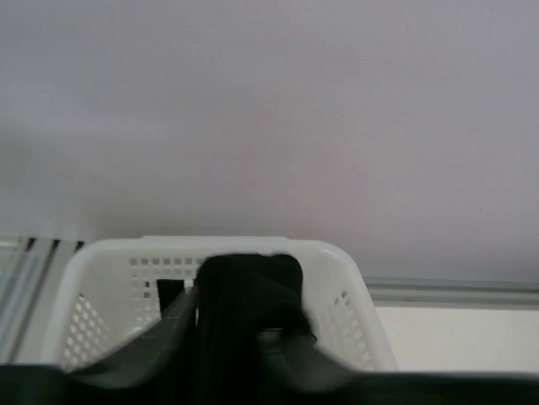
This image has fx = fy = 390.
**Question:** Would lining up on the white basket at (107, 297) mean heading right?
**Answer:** Nope

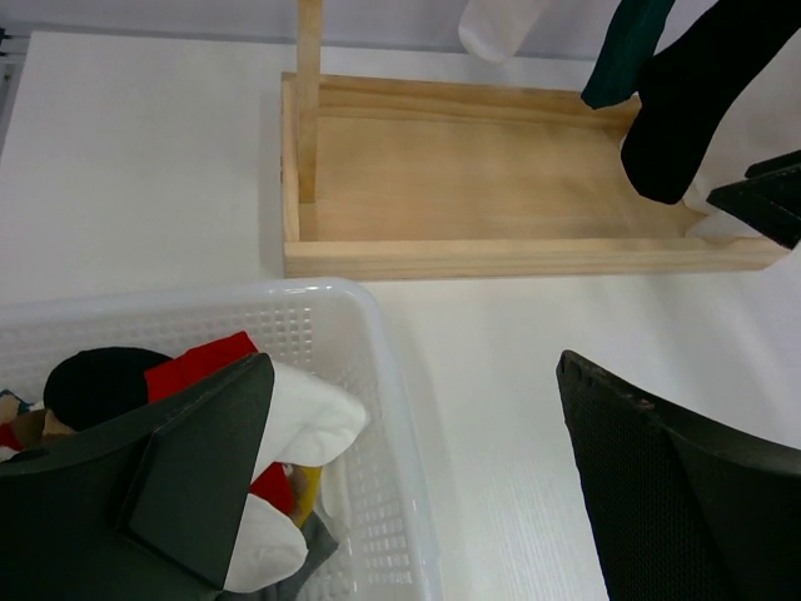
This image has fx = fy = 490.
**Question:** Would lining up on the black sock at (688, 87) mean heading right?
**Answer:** Yep

